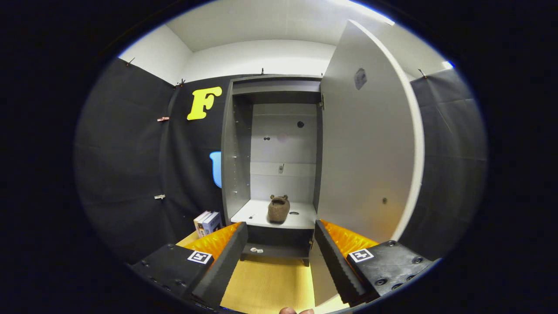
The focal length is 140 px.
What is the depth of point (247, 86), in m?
0.47
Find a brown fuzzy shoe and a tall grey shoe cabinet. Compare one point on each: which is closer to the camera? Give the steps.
Brown fuzzy shoe: pixel (278, 209), depth ≈ 50.1 cm
Tall grey shoe cabinet: pixel (237, 144), depth ≈ 57.8 cm
Compare the depths: 50.1 < 57.8
Closer to the camera: brown fuzzy shoe
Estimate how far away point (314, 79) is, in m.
0.45
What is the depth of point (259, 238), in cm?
63.8
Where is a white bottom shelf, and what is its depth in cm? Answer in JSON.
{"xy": [257, 216], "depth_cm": 54.9}
